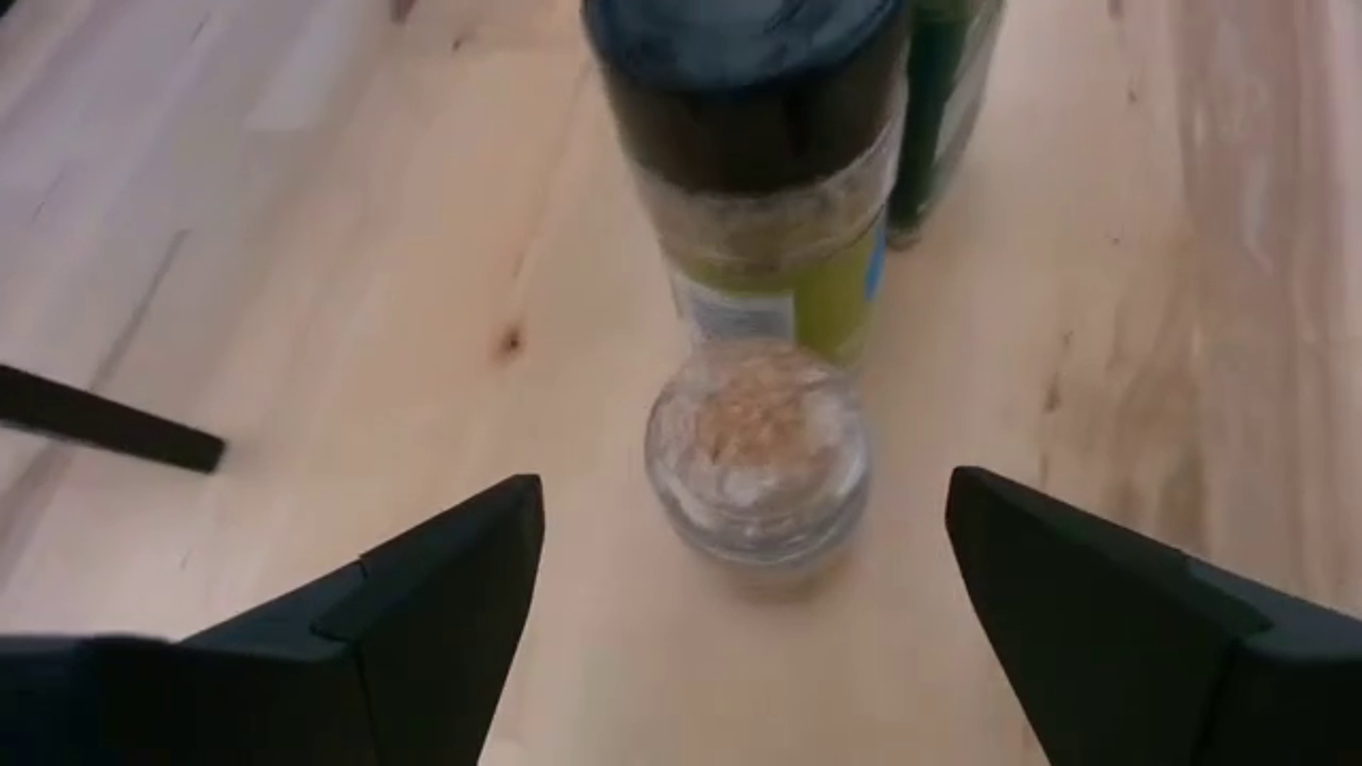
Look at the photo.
From what you can see, is the white-lidded spice jar seen at 758,439 too wide to fit between fingers opened to 17mm? Answer yes or no.

Yes.

What is the camera-frame offset (left/right, up/down, forward/back) of the dark-lidded jar seen at 754,84 relative to the white-lidded spice jar seen at 758,439? [millimetres] No need to be exact. Positive means right and up and forward.

(-3, 45, -26)

